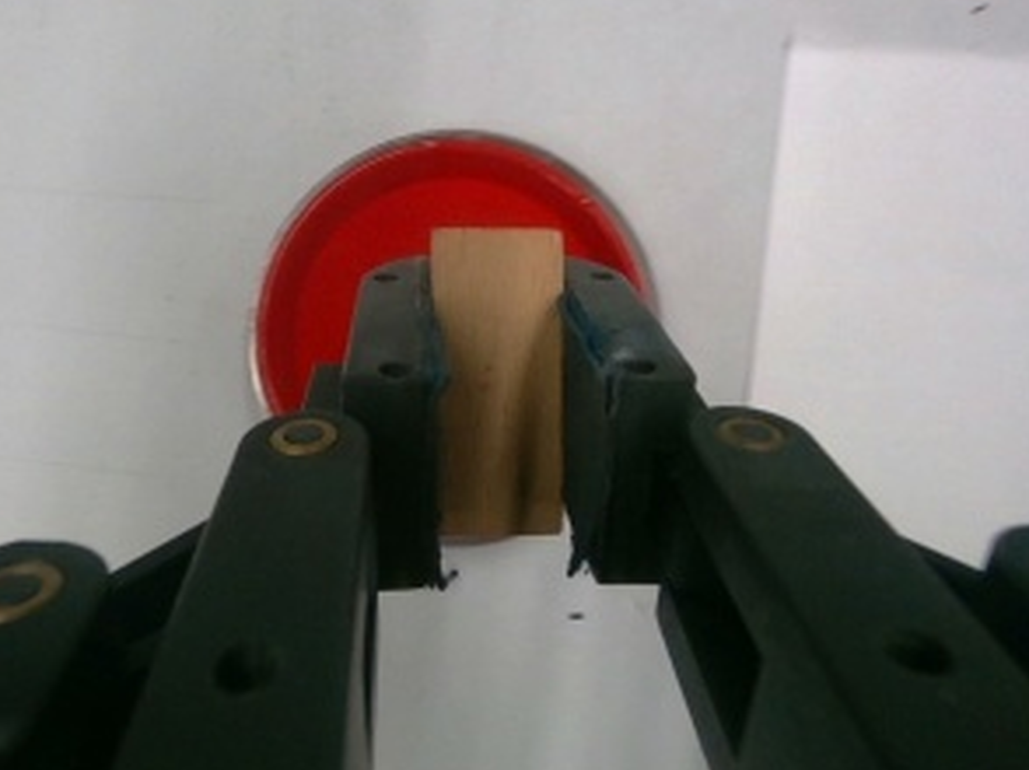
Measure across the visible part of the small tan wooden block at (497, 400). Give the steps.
Physical size ≈ 3.9 cm
Edge pixels: (497, 232), (497, 533)
Apparent size = 533 − 232 = 301 px
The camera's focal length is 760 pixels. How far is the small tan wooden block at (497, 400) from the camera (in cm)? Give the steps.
Distance = focal length × physical size ÷ apparent size = 760 × 3.9 ÷ 301 = 9.8 cm
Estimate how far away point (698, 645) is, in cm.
7.5
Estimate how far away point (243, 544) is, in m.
0.061
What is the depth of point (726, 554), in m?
0.068
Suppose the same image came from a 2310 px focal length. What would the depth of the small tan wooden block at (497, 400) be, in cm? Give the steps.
Distance = focal length × physical size ÷ apparent size = 2310 × 3.9 ÷ 301 = 29.9 cm
